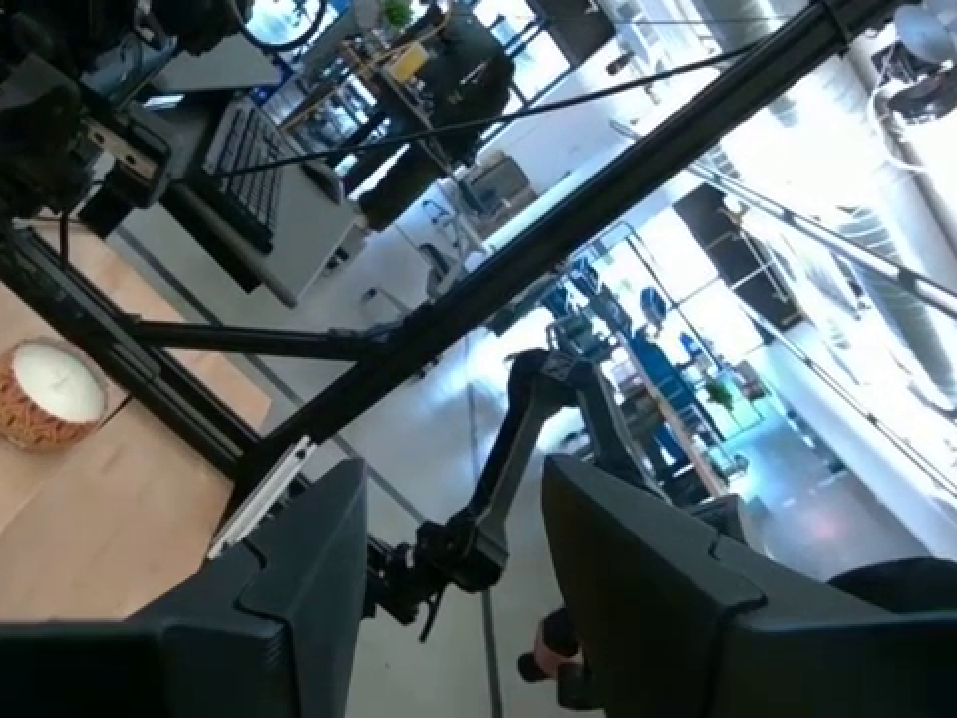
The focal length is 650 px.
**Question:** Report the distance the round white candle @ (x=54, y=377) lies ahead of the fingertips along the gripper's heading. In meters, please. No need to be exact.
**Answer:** The round white candle @ (x=54, y=377): 0.24 m.

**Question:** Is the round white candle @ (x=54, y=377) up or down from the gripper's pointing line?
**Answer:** You'd move down.

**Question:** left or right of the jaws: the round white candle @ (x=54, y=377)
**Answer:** Confirmed: left.

